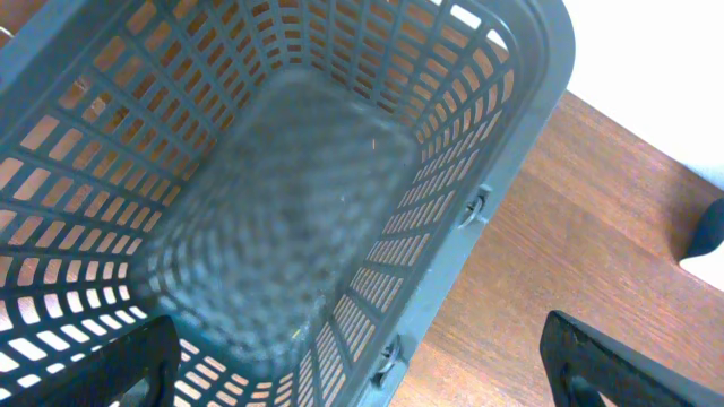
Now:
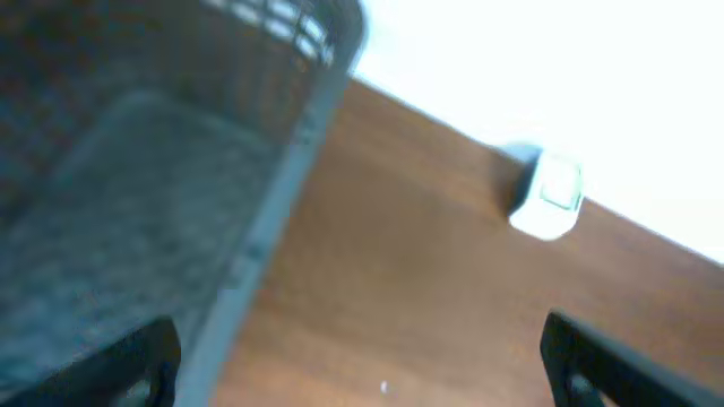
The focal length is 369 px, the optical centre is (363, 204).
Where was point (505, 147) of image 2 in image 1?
[697, 167]
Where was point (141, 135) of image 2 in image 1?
[290, 115]
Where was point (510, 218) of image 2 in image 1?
[683, 260]
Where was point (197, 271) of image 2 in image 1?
[324, 261]
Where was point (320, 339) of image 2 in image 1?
[428, 348]
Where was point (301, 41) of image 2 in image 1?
[474, 52]
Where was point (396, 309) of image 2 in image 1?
[512, 335]
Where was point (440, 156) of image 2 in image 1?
[605, 167]
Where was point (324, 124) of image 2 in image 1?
[494, 206]
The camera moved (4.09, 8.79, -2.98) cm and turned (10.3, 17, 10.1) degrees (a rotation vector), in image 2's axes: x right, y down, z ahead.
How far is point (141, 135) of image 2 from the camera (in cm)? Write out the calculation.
Same point in image 1: (290, 115)
Lens distortion: small
With the camera's turn undone = (290, 115) rotated by (-10.3, -17, -10.1) degrees = (159, 202)
Parallax in y = 202 - 135 = 67 px
Pixels from centre = 202 - 204 = -2 px
Depth = (focal length * move down - pixels from centre * move ahead) / parallax = (369 * 8.79 - (-2) * (-2.98)) / 67 = (3243.51 - 5.96) / 67 = 3237.55 / 67 = 48.3 cm
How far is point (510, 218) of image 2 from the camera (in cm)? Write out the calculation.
Same point in image 1: (683, 260)
Lens distortion: small
With the camera's turn undone = (683, 260) rotated by (-10.3, -17, -10.1) degrees = (542, 273)
Parallax in y = 273 - 218 = 55 px
Pixels from centre = 273 - 204 = 69 px
Depth = (focal length * move down - pixels from centre * move ahead) / parallax = (369 * 8.79 - 69 * (-2.98)) / 55 = (3243.51 - (-205.62)) / 55 = 3449.13 / 55 = 62.7 cm
